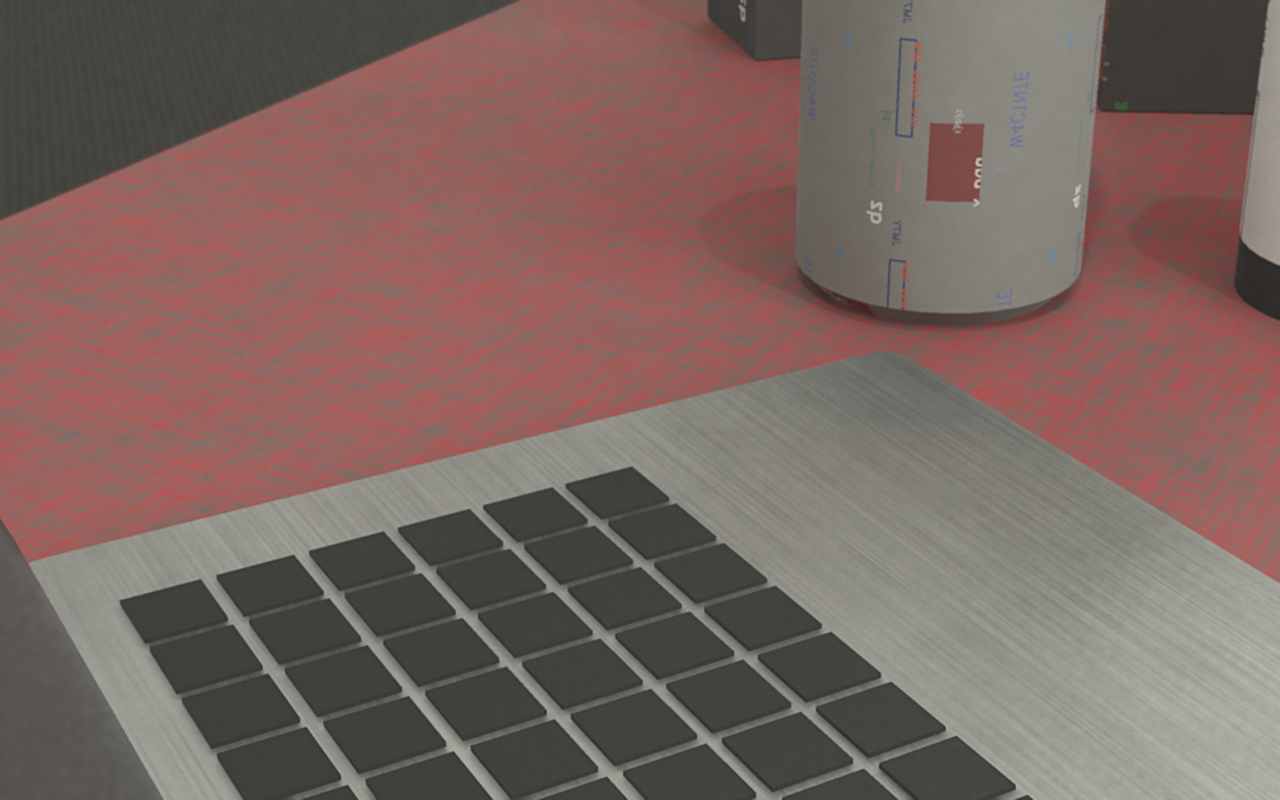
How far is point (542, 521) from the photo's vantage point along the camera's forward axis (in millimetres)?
417

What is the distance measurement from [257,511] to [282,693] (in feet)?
0.231

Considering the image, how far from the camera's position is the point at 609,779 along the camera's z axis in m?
0.338

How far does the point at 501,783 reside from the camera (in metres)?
0.337

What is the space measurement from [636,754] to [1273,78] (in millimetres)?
280

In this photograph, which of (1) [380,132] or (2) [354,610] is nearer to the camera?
(2) [354,610]

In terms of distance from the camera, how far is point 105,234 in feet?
1.974

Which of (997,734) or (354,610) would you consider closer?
(997,734)

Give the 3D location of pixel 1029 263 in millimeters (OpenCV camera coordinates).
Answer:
(100, -35, 529)

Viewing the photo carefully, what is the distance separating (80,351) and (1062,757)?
11.41 inches

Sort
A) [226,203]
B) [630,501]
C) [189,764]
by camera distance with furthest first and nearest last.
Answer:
[226,203], [630,501], [189,764]

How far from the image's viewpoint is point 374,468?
1.531ft

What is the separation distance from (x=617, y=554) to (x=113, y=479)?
0.421 ft

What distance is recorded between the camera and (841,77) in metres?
0.518

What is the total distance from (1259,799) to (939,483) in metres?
0.116

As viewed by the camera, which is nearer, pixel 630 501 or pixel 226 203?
pixel 630 501

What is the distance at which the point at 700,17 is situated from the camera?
81.3 cm

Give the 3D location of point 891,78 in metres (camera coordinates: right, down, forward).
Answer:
(0.062, -0.079, 0.508)

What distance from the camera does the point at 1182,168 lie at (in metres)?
0.647

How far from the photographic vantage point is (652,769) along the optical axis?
0.340 metres

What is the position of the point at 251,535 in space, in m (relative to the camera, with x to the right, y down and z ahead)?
(-0.078, 0.027, 0.415)

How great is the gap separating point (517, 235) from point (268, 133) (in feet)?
0.427

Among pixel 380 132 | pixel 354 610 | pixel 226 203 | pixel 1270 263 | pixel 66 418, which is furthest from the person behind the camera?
pixel 380 132
